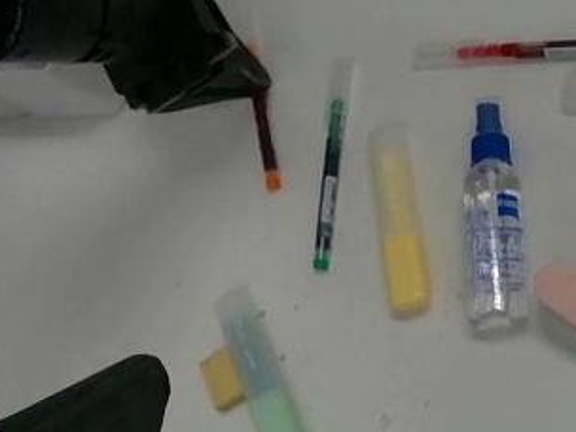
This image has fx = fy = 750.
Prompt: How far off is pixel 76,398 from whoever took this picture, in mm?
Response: Around 119 millimeters.

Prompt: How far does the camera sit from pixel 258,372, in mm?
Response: Around 448 millimeters.

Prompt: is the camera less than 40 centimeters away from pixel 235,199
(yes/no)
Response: No.

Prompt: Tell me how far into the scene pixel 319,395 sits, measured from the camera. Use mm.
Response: Around 437 millimeters.

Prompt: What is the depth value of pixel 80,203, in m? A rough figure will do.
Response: Around 0.58 meters.

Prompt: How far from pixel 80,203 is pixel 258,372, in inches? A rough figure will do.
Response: Around 8 inches.

